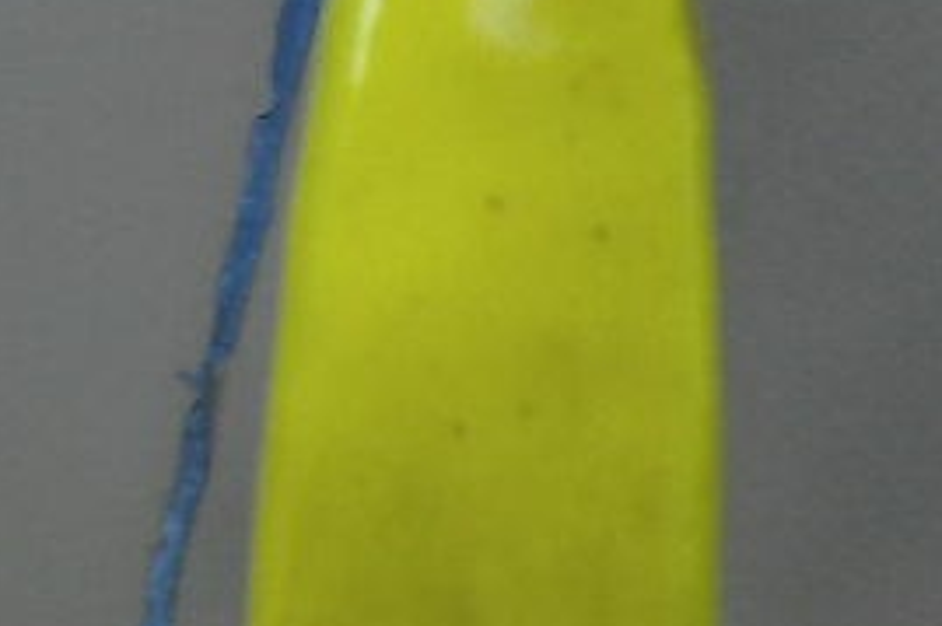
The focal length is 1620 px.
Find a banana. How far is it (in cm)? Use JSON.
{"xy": [481, 620], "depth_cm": 10.8}
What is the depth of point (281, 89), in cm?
35.8
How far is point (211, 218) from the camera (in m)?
0.36
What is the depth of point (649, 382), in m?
0.11
